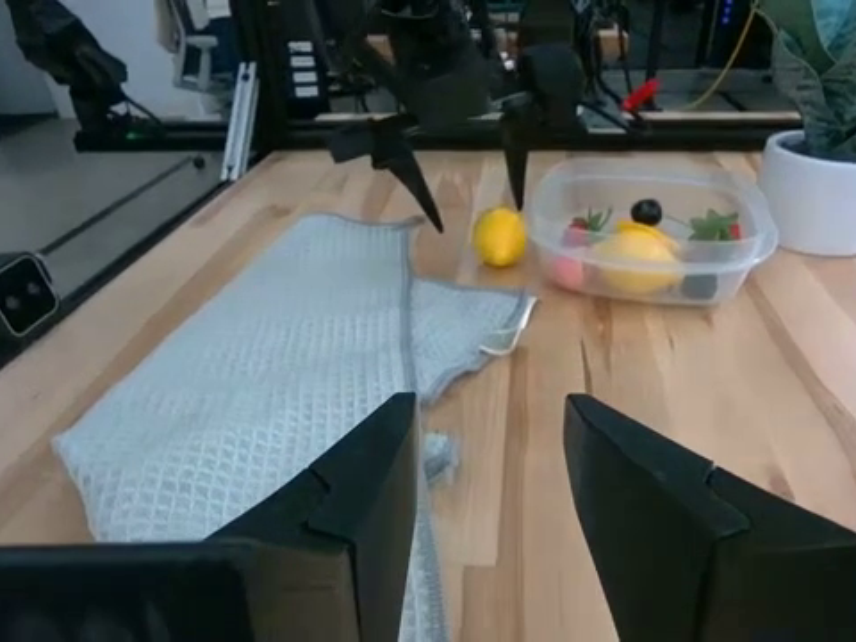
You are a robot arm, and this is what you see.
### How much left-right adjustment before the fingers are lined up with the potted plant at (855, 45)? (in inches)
9.9 inches to the right

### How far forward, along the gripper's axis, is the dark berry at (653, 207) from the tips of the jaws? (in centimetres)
~36.7 centimetres

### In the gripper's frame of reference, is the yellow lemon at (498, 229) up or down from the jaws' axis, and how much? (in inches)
1.4 inches down

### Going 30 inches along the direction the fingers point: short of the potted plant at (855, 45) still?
no

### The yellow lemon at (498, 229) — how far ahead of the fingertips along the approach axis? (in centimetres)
~34.3 centimetres

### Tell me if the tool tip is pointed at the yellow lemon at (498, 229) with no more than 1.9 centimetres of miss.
no

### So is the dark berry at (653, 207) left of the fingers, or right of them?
right

